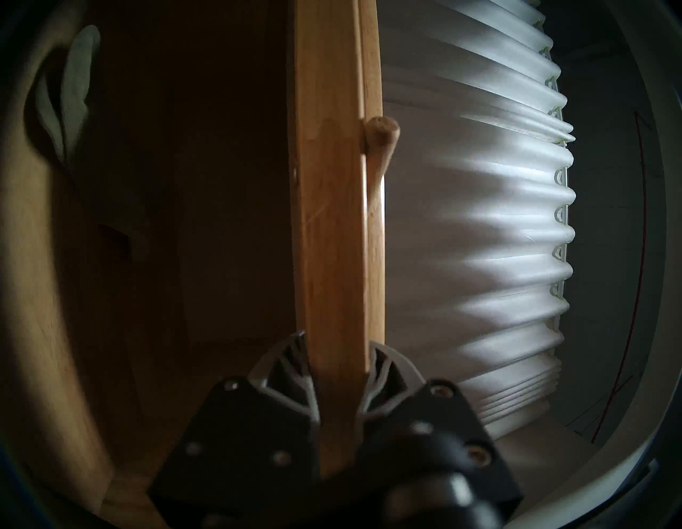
Give me the depth of the surface at (112, 364). Use centimeters. Format: JSON

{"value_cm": 18.0}

Depth estimate for the surface at (475, 269), please. Use centimeters. Format: JSON

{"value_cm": 127.1}

How far do you reckon the surface at (511, 181) is from the surface at (348, 368), in centimeters? Format: JSON

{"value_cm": 153.4}

In terms of distance to the camera, which is greater: the surface at (511, 181) or the surface at (348, 368)? Format: JSON

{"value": "surface at (511, 181)"}

For my depth test, please say which of the surface at (221, 412) and the surface at (408, 120) is the farther object. Format: JSON

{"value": "surface at (408, 120)"}

How far is the surface at (545, 443) located from the surface at (221, 412), in centimeters? Format: JSON

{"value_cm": 238.7}

How much distance separates the camera from the surface at (545, 443), in centimeters? Format: JSON

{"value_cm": 145.1}

